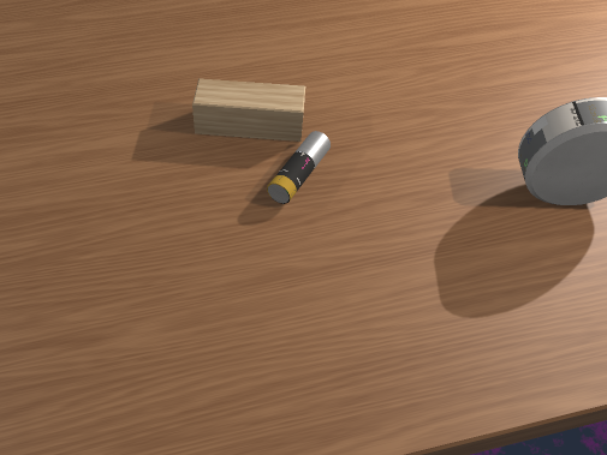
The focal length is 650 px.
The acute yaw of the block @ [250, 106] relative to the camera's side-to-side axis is 3°.
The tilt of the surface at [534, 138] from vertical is 19°.
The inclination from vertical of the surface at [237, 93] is 90°.
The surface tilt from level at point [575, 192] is 90°.
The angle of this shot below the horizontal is 50°.
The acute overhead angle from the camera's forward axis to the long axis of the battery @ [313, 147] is 24°.
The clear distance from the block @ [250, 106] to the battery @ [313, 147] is 7 mm.
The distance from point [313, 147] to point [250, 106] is 63 mm.
